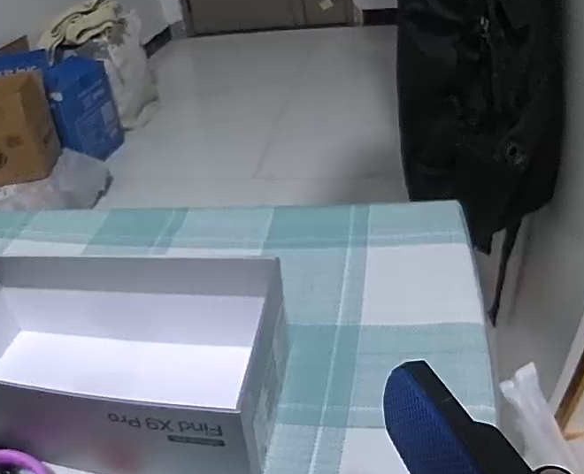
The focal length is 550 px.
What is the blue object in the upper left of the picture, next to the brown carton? It is a blue cardboard box.
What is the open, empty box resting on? It is resting on a surface covered with a checkered cloth.
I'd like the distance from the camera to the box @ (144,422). 19.9 centimeters
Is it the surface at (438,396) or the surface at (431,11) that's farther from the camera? The surface at (431,11)
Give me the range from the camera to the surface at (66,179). 119.9 centimeters
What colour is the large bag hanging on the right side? The large hanging bag is black.
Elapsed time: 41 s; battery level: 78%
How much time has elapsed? 41 seconds
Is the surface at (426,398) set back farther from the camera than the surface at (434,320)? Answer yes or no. No
